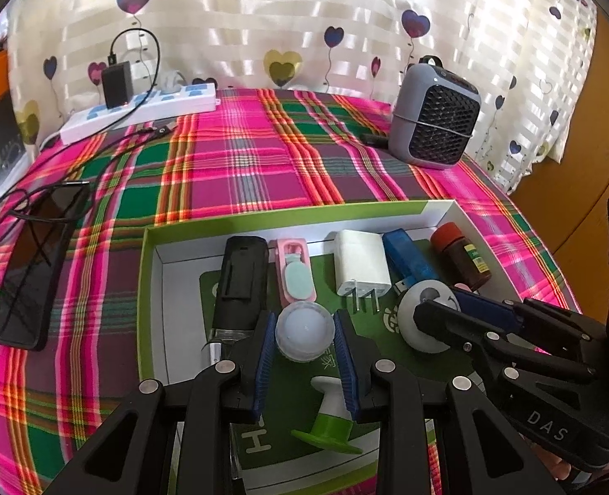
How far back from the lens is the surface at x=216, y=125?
275 mm.
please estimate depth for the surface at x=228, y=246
145 mm.
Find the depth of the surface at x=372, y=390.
69 mm.
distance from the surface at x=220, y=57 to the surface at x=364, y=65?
270 mm.
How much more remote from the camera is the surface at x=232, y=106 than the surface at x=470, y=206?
63 mm.
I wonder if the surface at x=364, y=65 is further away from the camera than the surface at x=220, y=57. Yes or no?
Yes.
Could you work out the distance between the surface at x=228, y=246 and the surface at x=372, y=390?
110 mm.
